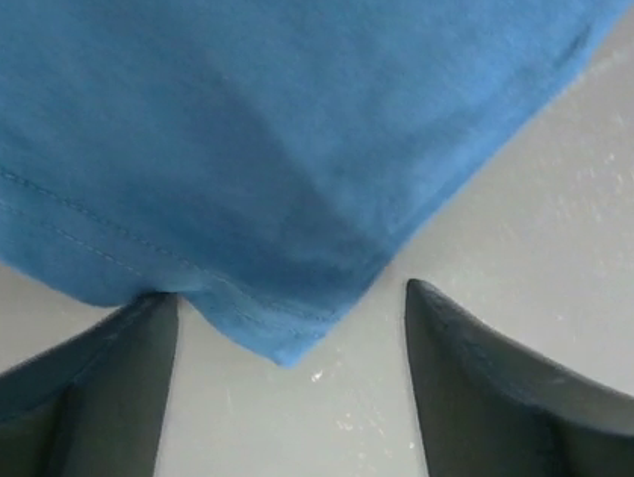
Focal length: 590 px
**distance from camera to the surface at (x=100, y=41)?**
110 mm

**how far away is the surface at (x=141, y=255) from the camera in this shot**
141 mm

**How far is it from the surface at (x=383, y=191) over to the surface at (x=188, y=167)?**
46 mm

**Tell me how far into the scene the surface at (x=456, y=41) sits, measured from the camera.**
123 mm

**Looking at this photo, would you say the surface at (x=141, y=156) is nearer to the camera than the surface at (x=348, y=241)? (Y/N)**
Y

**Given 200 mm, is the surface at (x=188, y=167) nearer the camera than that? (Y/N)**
Y

